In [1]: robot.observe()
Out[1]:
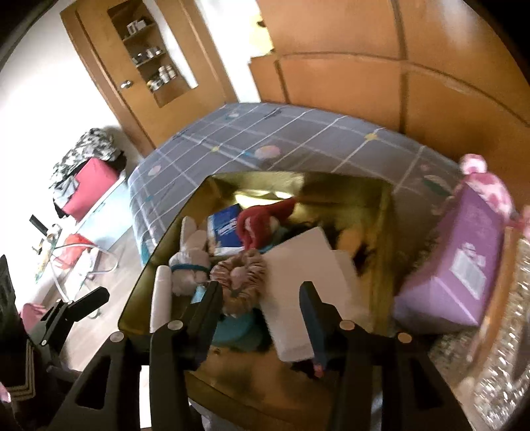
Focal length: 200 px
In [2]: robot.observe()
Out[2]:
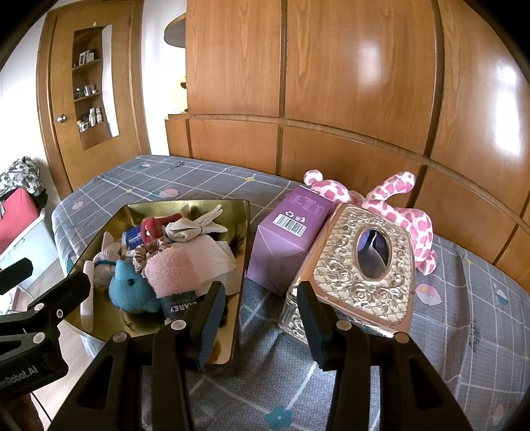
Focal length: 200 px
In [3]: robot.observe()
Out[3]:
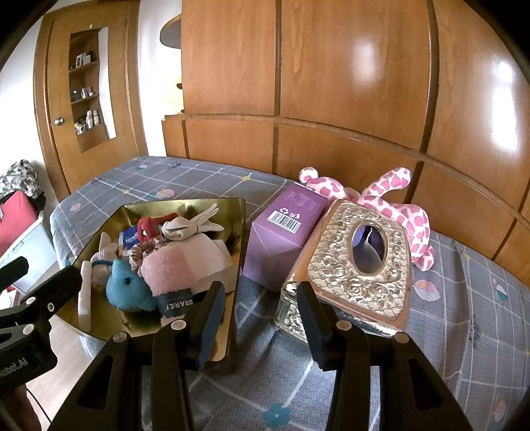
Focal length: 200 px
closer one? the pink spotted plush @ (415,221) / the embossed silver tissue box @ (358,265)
embossed silver tissue box
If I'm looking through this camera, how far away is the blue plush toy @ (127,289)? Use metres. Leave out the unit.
0.211
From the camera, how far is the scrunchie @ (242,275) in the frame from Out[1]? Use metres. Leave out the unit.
0.171
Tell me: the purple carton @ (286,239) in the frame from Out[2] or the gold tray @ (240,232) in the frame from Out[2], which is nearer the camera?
purple carton
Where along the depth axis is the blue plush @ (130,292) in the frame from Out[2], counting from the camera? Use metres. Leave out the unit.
0.210
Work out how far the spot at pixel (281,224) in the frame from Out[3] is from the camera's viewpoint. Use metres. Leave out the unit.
0.226
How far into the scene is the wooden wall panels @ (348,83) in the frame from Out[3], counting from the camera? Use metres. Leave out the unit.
0.351
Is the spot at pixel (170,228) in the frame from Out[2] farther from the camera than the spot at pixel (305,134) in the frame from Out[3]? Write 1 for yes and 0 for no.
0
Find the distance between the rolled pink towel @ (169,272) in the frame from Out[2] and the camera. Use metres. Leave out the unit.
0.204
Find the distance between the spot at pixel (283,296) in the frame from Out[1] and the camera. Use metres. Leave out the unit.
0.163
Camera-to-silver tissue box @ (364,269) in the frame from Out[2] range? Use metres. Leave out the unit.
0.173
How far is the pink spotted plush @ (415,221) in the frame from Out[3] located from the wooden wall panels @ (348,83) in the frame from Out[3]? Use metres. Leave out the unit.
0.353
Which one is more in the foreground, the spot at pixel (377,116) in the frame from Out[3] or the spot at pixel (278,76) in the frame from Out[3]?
spot at pixel (377,116) in the frame from Out[3]
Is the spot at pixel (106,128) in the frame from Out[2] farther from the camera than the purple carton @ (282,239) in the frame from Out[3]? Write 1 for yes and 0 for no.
1
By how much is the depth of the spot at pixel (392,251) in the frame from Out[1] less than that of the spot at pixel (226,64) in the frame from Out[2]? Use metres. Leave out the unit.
0.303
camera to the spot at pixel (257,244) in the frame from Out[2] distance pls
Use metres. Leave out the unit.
0.237
